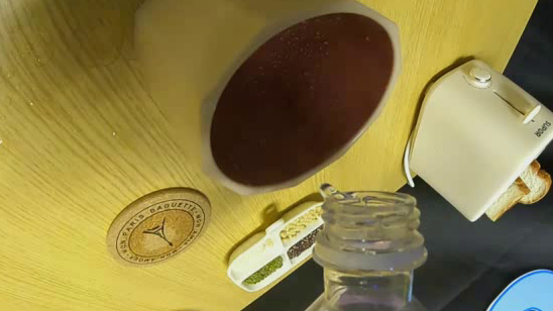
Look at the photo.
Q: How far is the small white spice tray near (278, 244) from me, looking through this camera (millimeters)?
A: 375 mm.
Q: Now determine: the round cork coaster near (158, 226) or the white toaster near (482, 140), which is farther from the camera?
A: The white toaster.
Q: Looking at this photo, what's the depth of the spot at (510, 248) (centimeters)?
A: 53.6 cm.
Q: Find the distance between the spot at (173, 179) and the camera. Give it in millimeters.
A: 231 mm.
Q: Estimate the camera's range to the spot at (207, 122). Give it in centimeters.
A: 9.5 cm.
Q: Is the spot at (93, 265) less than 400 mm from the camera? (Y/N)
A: Y.
